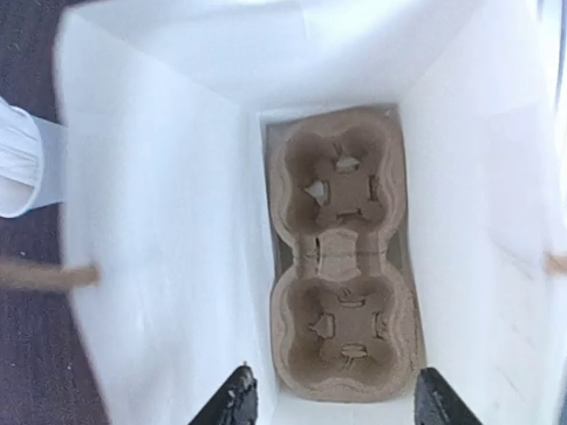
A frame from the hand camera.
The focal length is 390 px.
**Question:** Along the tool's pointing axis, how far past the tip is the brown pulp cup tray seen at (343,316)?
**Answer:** 16.9 cm

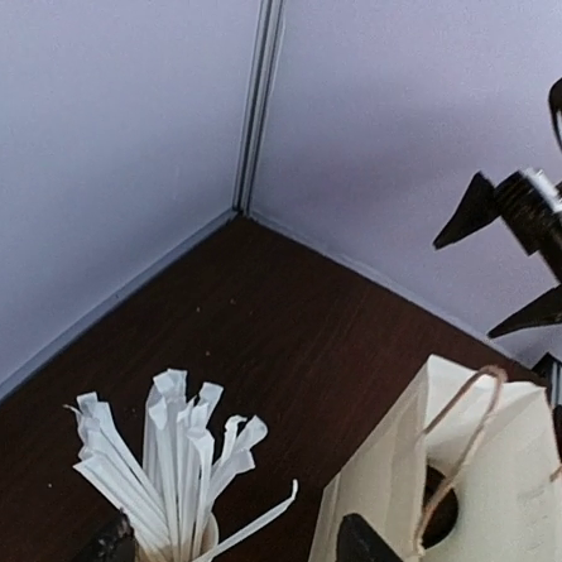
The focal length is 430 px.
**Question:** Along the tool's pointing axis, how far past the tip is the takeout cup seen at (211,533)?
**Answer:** 16.3 cm

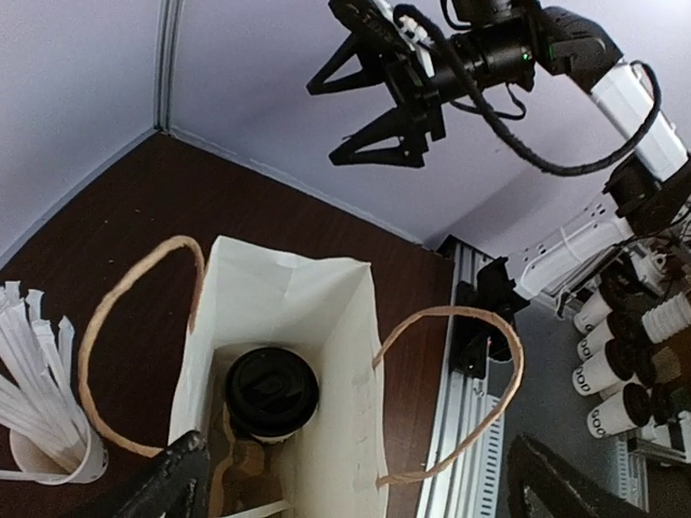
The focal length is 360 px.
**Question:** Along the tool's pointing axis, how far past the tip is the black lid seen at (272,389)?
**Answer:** 17.6 cm

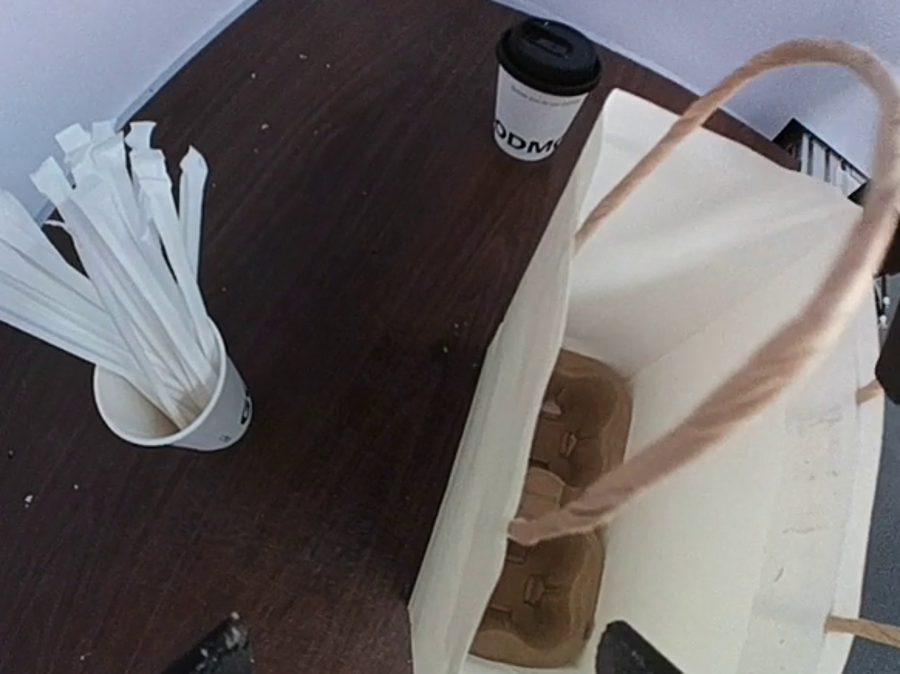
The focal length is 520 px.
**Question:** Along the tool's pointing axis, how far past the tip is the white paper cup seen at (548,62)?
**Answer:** 34.8 cm

